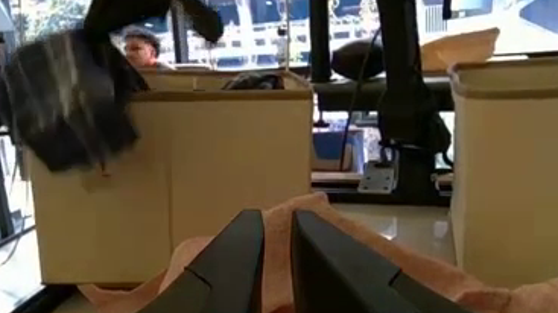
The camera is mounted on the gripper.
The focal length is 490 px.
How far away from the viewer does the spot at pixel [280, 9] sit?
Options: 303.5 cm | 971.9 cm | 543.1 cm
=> 303.5 cm
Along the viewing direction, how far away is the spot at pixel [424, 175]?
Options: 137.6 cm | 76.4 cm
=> 76.4 cm
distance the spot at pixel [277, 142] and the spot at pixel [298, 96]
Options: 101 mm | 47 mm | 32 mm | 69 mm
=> 47 mm
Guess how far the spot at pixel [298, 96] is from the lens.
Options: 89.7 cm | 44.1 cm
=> 44.1 cm
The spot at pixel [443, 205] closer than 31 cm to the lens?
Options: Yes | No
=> No
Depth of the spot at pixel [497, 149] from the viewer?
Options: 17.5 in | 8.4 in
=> 17.5 in
